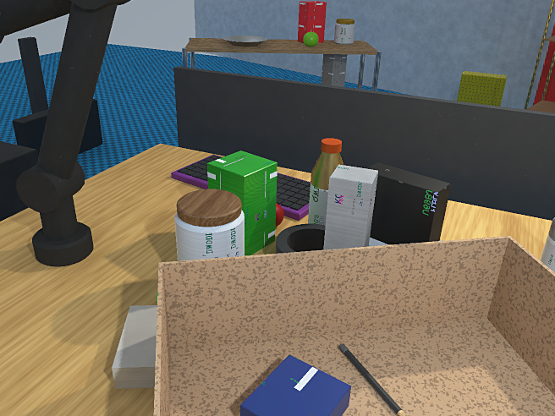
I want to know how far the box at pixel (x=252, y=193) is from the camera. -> Around 709 millimeters
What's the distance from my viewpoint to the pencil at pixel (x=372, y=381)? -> Around 525 millimeters
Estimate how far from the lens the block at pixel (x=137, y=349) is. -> Around 528 millimeters
